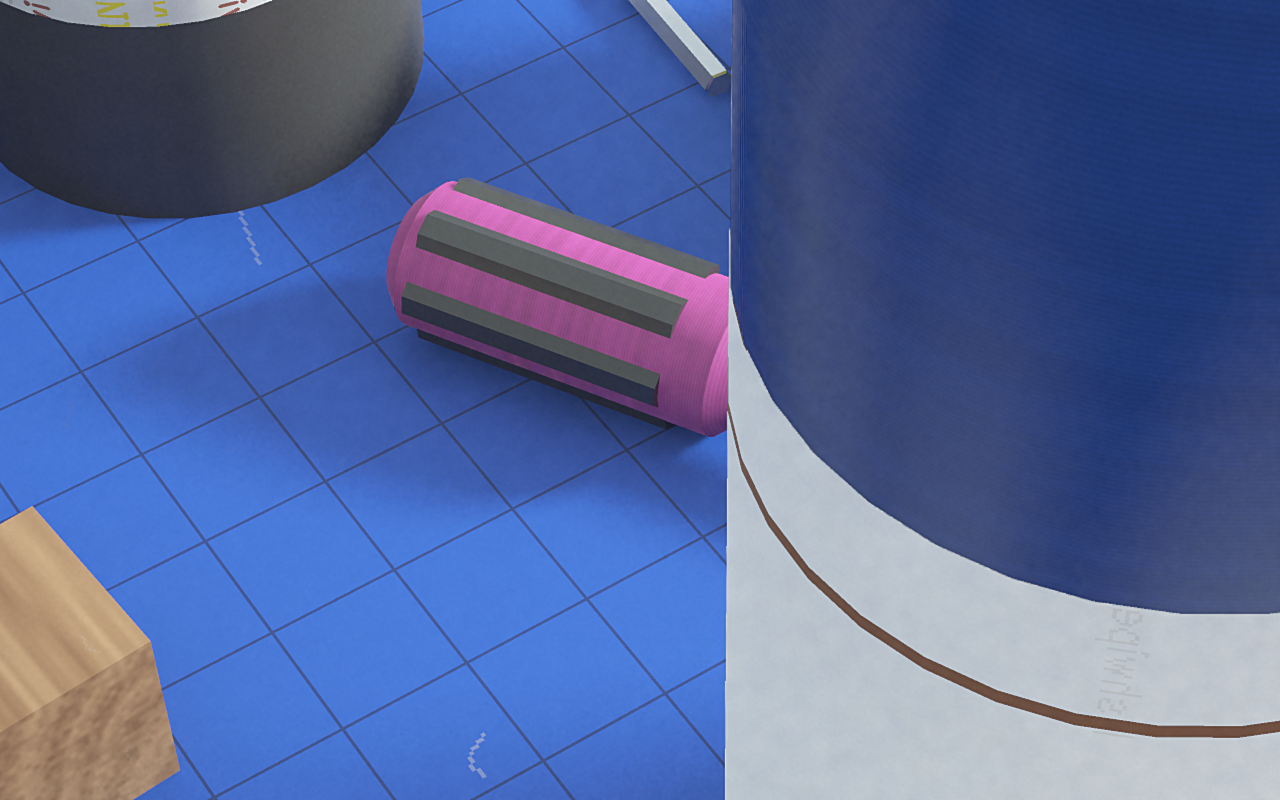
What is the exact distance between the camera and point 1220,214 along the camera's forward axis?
0.204 meters

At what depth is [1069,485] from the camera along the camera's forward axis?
0.225 m

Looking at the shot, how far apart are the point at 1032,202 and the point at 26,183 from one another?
301 mm

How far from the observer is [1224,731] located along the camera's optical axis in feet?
0.802

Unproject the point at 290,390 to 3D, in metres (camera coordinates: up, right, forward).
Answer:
(0.001, -0.052, 0.451)

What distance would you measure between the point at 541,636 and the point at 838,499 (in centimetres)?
17.9

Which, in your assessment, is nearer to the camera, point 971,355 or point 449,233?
point 971,355

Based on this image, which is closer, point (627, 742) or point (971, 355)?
point (971, 355)

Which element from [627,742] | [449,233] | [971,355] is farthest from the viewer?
[449,233]

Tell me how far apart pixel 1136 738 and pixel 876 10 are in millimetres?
69

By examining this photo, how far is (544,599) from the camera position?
1.391 feet

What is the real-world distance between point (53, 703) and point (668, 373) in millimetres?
101

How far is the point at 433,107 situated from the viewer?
491 mm

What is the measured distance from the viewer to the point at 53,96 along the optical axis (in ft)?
1.508

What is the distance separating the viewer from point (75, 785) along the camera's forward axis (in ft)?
1.287

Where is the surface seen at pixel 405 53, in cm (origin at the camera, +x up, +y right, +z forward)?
(5.5, -3.8, 48.4)

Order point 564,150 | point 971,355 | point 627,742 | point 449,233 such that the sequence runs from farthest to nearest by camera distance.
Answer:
1. point 564,150
2. point 449,233
3. point 627,742
4. point 971,355

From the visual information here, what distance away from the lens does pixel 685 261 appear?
0.435 metres

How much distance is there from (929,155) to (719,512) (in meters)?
0.225

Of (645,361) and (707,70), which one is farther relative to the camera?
(707,70)

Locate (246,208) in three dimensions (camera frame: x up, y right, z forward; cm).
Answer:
(3.0, -6.2, 47.6)

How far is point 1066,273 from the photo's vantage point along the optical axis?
209mm
